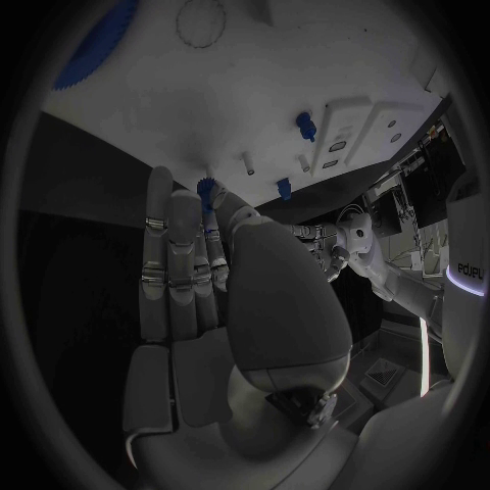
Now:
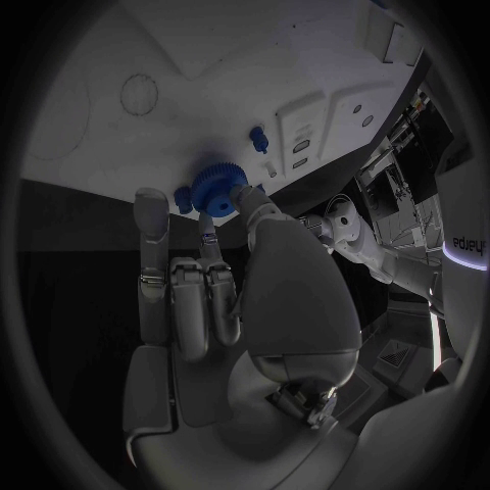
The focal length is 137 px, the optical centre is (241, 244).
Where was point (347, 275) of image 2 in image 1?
[343, 288]
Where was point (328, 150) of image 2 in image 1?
[356, 157]
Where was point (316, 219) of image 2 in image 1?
[333, 228]
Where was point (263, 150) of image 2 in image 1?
[311, 138]
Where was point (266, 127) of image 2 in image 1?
[313, 116]
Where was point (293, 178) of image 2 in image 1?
[319, 178]
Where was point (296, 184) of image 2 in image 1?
[316, 186]
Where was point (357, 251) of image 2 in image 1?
[366, 265]
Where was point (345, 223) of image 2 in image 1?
[361, 235]
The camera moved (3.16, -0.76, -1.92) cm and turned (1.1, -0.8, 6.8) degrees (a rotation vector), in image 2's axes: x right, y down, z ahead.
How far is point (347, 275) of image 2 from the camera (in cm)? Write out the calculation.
Same point in image 1: (343, 288)
Lens distortion: too large to triangulate
Estimated depth ≈ 111.0 cm
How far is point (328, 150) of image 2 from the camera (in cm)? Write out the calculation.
Same point in image 1: (356, 157)
Lens distortion: too large to triangulate
Estimated depth ≈ 17.6 cm
